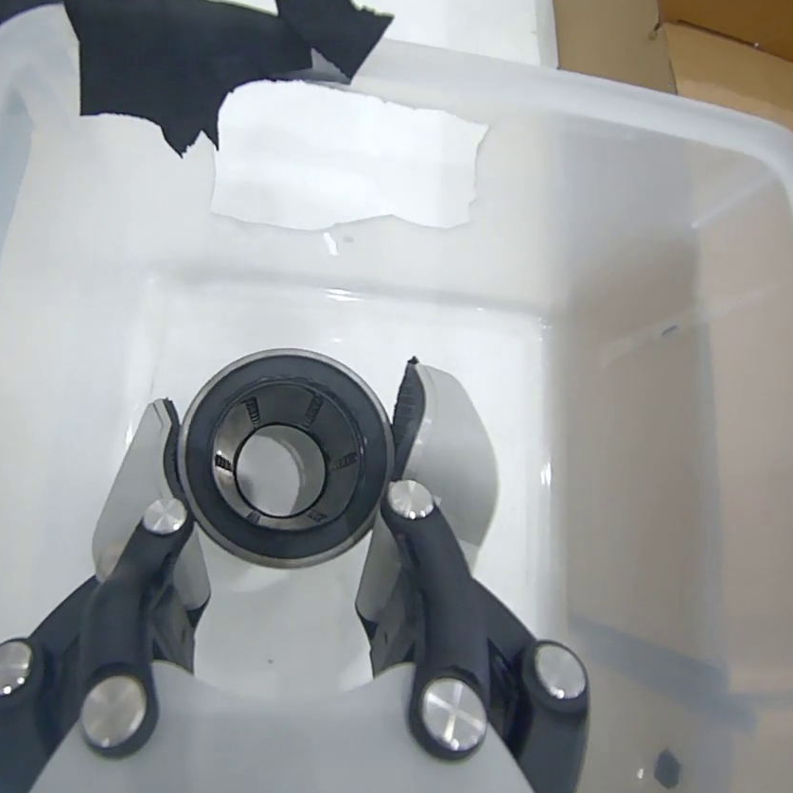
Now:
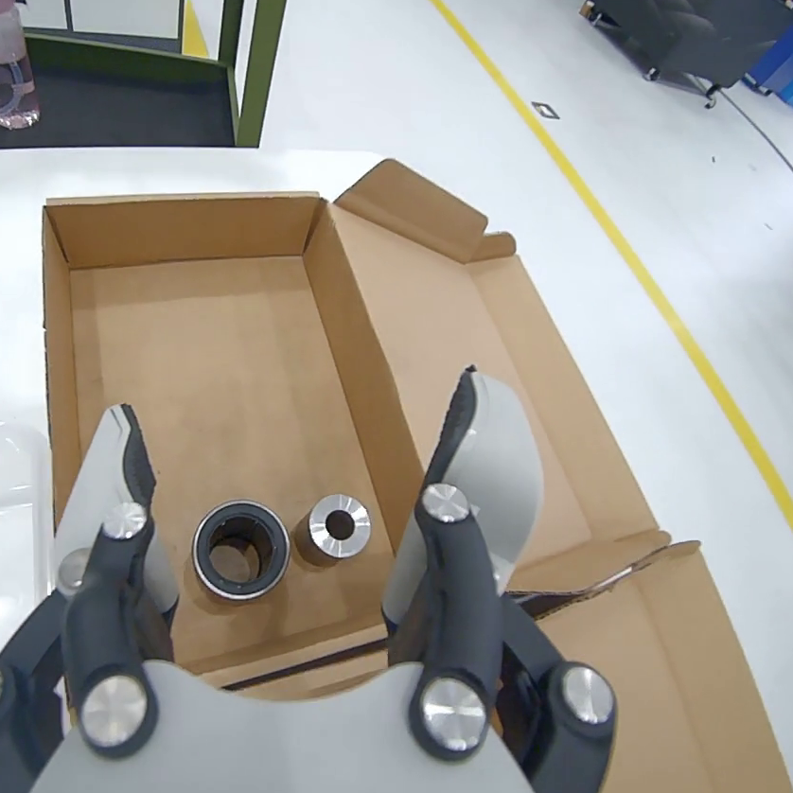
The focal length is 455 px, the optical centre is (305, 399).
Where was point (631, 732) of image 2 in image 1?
out of view
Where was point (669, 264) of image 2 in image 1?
out of view
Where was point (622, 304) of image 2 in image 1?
out of view
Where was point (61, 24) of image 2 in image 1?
out of view
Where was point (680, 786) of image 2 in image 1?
out of view
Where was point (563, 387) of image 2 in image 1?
out of view
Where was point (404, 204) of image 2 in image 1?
out of view
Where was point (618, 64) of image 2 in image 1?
out of view
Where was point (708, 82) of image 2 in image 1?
out of view
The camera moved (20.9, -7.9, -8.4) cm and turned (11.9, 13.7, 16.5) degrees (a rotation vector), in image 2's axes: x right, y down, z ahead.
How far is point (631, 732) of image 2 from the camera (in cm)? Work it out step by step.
Match in image 1: out of view, so can't triangulate
Depth by eye ≈ 27.6 cm
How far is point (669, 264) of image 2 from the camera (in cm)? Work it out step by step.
Match in image 1: out of view, so can't triangulate
Depth by eye ≈ 166.4 cm
